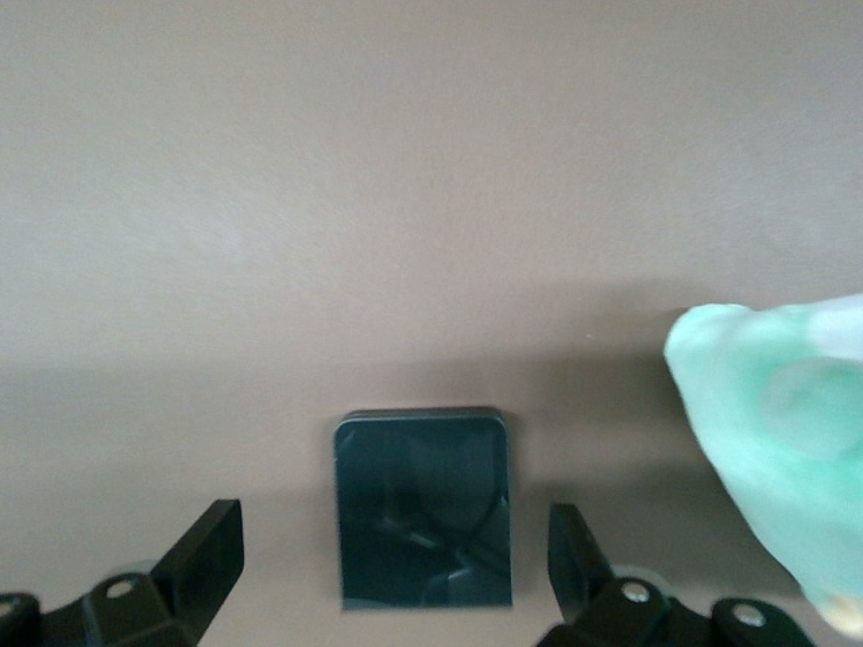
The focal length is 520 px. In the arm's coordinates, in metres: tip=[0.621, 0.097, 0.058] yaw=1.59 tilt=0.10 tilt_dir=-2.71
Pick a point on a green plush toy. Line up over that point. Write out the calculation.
Green plush toy: pixel (769, 380)
Spot straight below the gripper: (413, 466)
Gap right in the image: about 0.104 m
Gap up in the image: about 0.044 m
Image right, in the arm's axes = (cos(yaw), sin(yaw)) = (cos(1.59), sin(1.59)) = (-0.019, 1.000)
Image up, in the arm's axes = (-sin(yaw), cos(yaw)) = (-1.000, -0.019)
Move = gap right * image right + gap up * image up = 0.104 * (-0.019, 1.000) + 0.044 * (-1.000, -0.019) = (-0.046, 0.103) m
Target = tip + move = (0.621, 0.097) + (-0.046, 0.103) = (0.575, 0.200) m
Distance to move = sqrt((-0.046)^2 + 0.103^2) = 0.113 m
Lined up to begin with (within 0.02 m)? 0.113 >= 0.02, so no
